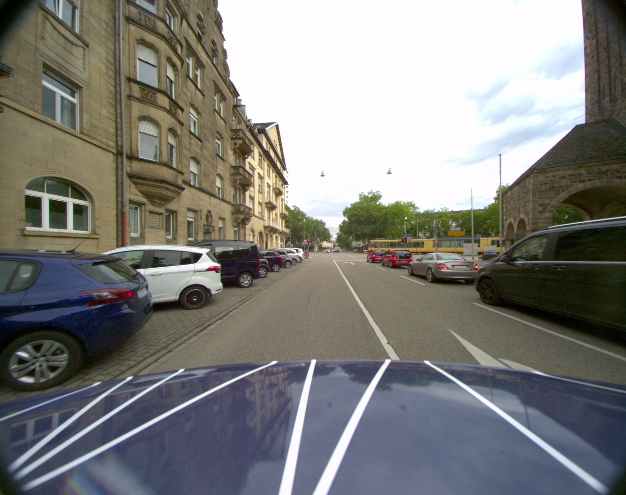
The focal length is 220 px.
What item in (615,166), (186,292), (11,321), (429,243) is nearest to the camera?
(11,321)

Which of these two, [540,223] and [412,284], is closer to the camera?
[412,284]

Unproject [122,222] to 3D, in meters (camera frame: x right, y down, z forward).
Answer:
(-8.53, -1.23, 9.75)

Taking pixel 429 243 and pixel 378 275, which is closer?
pixel 378 275

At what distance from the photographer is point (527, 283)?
4.47 meters

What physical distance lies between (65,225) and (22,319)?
8380 mm

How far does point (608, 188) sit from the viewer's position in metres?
14.0

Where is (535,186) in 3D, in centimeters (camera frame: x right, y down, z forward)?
(1570, -448, 1560)

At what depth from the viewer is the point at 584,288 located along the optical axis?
3.51 meters

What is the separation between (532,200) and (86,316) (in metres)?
22.9

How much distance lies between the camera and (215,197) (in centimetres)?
1780

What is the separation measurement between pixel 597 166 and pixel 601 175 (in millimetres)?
633

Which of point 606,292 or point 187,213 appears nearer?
point 606,292

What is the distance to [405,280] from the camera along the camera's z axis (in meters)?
10.9

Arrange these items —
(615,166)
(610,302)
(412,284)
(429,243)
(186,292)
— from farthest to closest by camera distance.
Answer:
(429,243) > (615,166) > (412,284) > (186,292) > (610,302)

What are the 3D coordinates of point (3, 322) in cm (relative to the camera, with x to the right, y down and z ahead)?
(-309, 72, 219)

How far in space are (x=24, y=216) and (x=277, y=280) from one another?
356 inches

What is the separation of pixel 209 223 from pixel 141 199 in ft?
21.6

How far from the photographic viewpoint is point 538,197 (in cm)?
1551

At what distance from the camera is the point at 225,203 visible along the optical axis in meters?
19.8

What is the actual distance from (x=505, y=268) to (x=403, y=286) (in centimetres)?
448

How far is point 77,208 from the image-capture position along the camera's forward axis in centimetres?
836

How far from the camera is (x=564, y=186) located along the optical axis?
1489cm
